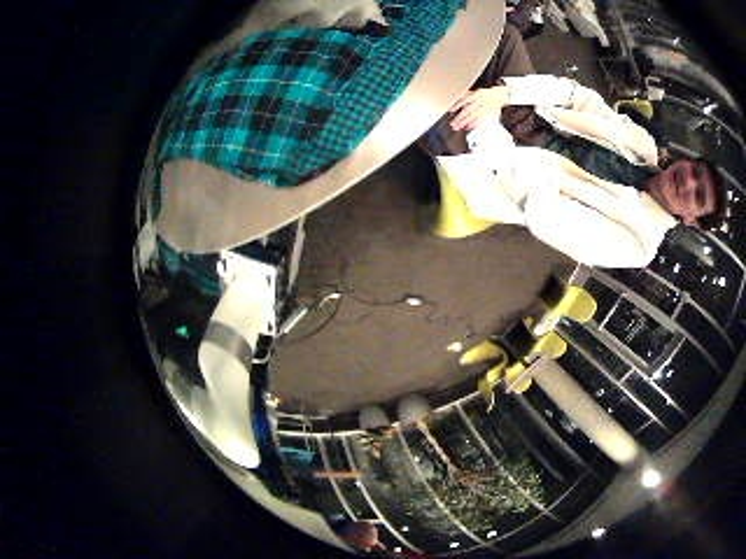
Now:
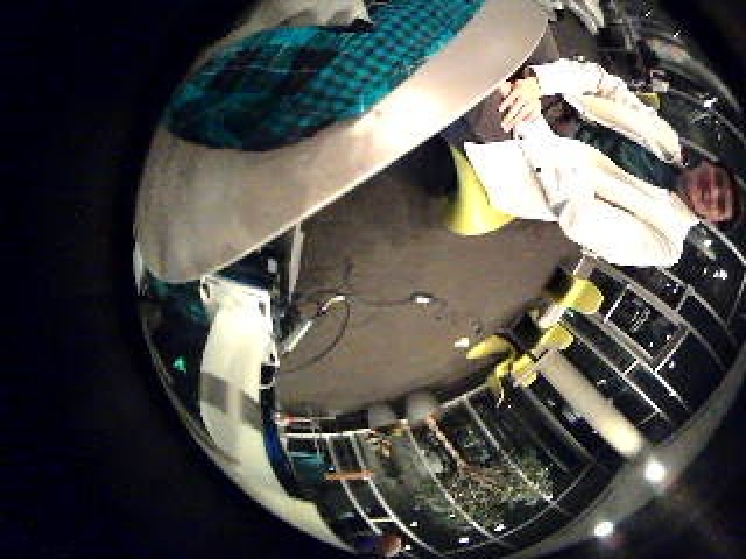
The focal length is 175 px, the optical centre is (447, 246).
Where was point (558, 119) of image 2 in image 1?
[529, 132]
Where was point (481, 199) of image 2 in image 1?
[463, 206]
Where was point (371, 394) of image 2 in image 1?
[364, 395]
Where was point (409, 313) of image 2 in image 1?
[401, 314]
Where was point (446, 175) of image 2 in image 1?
[437, 184]
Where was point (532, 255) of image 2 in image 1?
[524, 262]
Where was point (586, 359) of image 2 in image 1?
[583, 369]
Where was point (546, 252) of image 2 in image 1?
[539, 260]
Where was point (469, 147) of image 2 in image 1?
[443, 159]
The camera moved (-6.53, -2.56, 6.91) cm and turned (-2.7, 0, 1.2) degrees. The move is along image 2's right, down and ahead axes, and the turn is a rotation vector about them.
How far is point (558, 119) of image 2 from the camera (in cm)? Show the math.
Same point in image 1: (529, 132)
Lens distortion: too large to triangulate
Estimated depth: about 38.6 cm
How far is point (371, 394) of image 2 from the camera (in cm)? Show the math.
Same point in image 1: (364, 395)
Lens distortion: too large to triangulate
Estimated depth: about 167.1 cm
